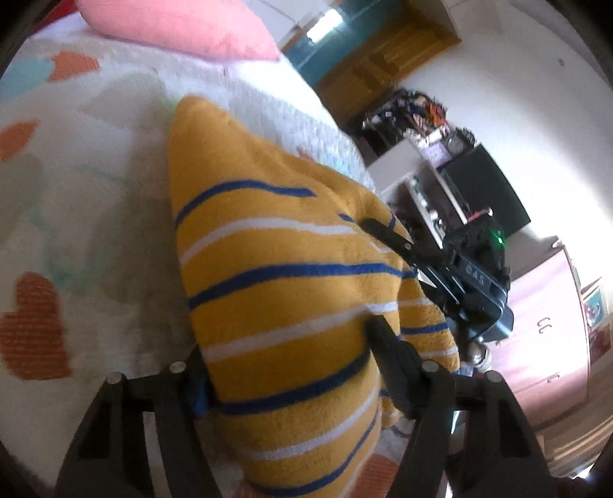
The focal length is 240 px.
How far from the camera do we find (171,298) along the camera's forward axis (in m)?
0.128

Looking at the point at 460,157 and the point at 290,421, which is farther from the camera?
the point at 460,157

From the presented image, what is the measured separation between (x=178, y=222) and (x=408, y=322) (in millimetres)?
171

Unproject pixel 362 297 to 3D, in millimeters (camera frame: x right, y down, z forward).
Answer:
(31, 22, 122)

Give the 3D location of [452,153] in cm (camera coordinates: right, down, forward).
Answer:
(126.9, -87.8, 158.3)

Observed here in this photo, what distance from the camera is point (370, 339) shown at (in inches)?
4.00

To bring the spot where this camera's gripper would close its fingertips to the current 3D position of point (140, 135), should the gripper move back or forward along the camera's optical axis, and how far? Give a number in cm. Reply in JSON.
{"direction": "forward", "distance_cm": 2.6}

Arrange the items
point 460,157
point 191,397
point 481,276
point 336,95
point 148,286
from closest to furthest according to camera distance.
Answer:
point 191,397
point 148,286
point 481,276
point 460,157
point 336,95

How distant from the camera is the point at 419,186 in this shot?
5.109ft

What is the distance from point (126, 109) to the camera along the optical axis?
5.98 inches

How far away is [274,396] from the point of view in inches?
3.13

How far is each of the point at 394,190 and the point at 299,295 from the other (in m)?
1.785

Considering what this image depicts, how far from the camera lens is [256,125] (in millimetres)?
293

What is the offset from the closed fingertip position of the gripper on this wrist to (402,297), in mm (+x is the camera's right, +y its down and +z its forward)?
(76, -2, 39)

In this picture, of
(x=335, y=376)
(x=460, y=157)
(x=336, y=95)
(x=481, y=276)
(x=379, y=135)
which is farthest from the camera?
(x=336, y=95)

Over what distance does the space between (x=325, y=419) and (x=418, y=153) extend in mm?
1791

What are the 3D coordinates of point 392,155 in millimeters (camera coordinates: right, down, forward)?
(683, -777, 1609)

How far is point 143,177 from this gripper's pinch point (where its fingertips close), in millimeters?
160

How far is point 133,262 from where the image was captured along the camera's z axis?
119 mm

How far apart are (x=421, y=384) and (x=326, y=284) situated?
6.0 centimetres

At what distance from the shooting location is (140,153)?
0.151 metres

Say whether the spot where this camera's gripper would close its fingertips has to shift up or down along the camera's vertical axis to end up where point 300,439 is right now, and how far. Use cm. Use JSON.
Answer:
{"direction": "down", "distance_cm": 4.0}

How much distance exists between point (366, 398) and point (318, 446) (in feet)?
0.118

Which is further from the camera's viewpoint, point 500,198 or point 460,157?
point 460,157

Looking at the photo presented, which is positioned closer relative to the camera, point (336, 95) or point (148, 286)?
point (148, 286)

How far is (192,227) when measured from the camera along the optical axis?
0.102m

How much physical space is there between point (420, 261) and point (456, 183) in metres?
1.844
